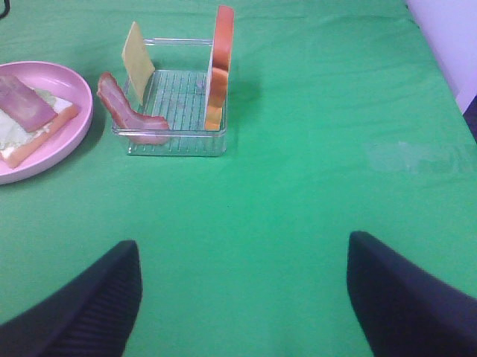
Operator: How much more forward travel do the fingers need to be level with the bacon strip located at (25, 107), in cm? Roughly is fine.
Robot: Around 36 centimetres
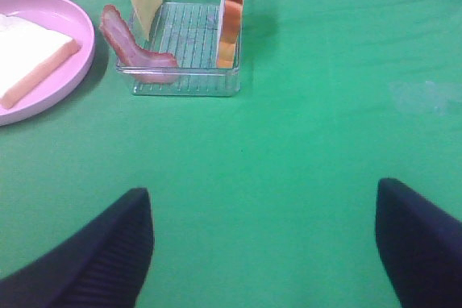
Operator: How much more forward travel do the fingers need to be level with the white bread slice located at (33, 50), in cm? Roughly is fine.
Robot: Around 37 centimetres
